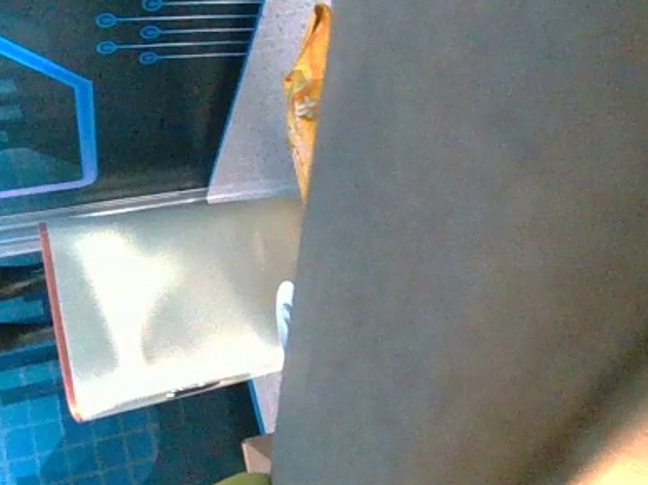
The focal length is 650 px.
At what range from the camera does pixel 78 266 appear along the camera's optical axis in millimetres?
405

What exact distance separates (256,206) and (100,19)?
0.232 meters

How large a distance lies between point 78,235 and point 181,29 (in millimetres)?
259

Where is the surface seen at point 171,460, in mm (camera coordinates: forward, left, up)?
(799, 192, -276)

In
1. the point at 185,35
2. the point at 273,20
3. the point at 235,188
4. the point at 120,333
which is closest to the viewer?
the point at 120,333

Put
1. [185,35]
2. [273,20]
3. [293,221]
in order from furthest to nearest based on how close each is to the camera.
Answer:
[185,35]
[273,20]
[293,221]

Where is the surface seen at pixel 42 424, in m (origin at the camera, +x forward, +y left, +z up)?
(0.768, 0.347, -0.224)

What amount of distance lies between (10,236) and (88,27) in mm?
387

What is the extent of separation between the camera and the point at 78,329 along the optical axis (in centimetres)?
39.2

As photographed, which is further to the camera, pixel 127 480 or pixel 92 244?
pixel 127 480

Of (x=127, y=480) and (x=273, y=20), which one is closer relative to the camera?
(x=273, y=20)

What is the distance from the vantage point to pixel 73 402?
389 mm

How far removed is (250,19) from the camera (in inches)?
23.84

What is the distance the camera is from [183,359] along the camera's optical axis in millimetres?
414

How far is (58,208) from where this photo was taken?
33.38 inches

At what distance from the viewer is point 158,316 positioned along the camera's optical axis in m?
0.413

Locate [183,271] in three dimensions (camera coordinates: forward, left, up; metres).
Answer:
(0.429, 0.094, -0.019)

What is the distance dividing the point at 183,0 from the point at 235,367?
12.65 inches

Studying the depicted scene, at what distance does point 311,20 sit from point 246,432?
60.2 cm

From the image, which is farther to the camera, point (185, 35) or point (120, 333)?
point (185, 35)

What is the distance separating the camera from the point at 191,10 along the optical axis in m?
0.572

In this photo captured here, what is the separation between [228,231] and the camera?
17.75 inches

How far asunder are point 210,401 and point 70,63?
0.459 meters
